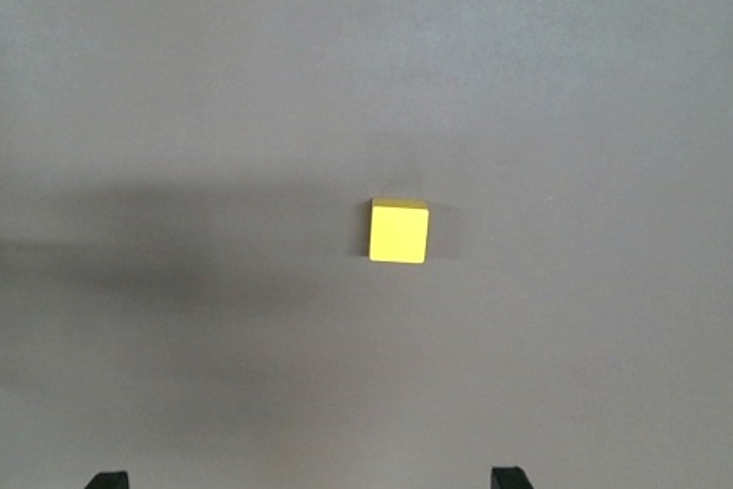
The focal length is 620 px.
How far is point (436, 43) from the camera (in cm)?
54.1
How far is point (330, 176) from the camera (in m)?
0.577
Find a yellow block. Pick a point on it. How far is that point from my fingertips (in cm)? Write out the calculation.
Where the fingertips would meet: at (311, 480), depth ≈ 16.4 cm
Yellow block: at (399, 230), depth ≈ 54.0 cm
Ahead = object depth - fingertip depth = 54.0 - 16.4 = 37.6 cm
Right of the fingertips ≈ 5.2 cm
Down from the fingertips ≈ -8.3 cm
Straight-line distance = √(ahead² + right² + down²) = √(37.6² + 5.2² + (-8.3)²) = 38.9 cm
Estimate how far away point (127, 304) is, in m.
0.619
